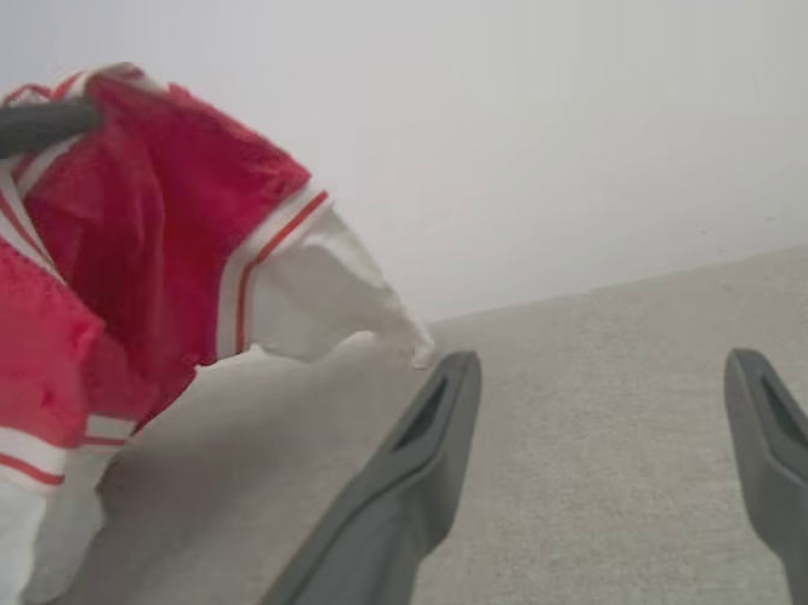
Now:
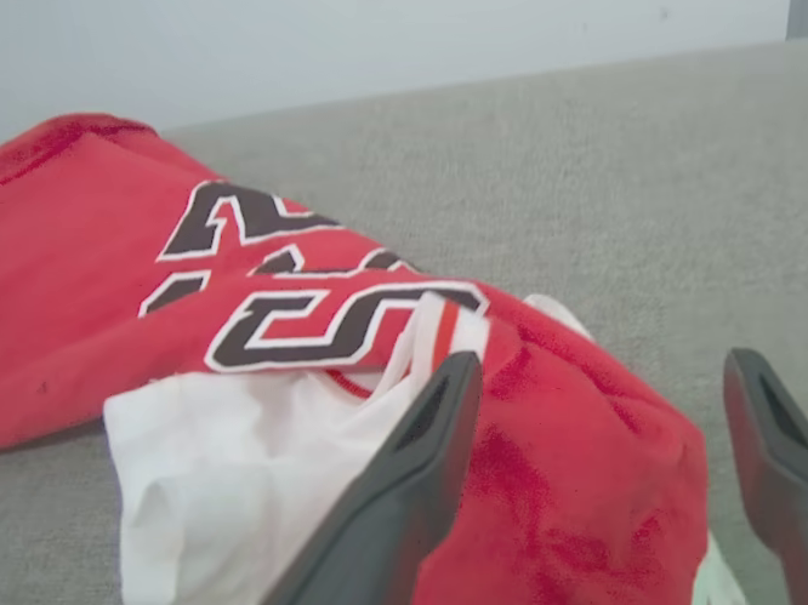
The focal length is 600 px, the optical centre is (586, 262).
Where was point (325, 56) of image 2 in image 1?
[493, 269]
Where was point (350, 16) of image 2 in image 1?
[517, 237]
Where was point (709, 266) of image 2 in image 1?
out of view
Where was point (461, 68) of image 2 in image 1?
[603, 272]
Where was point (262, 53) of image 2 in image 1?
[443, 270]
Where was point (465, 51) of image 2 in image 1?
[607, 258]
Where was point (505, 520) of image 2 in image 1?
out of view
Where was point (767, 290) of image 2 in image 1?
out of view
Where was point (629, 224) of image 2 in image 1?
out of view
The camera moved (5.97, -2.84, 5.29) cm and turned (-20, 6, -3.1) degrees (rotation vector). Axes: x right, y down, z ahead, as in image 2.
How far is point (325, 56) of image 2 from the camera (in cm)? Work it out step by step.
In image 1: (493, 269)
Lens distortion: small
With the camera's turn undone = (493, 269) rotated by (20, -6, 3.1) degrees = (425, 41)
Disparity in x = 425 − 325 = 100 px
Pixels from centre = 425 − 586 = -161 px
Depth = (focal length × move right − pixels from centre × move ahead) / disparity = (600 × 5.97 − (-161) × 5.29) / 100 = (3582 − (-851.69)) / 100 = 4433.69 / 100 = 44.3 cm
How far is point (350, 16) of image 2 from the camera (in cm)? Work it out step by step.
In image 1: (517, 237)
Lens distortion: small
With the camera's turn undone = (517, 237) rotated by (20, -6, 3.1) degrees = (451, 6)
Disparity in x = 451 − 350 = 101 px
Pixels from centre = 451 − 586 = -135 px
Depth = (focal length × move right − pixels from centre × move ahead) / disparity = (600 × 5.97 − (-135) × 5.29) / 101 = (3582 − (-714.15)) / 101 = 4296.15 / 101 = 42.5 cm
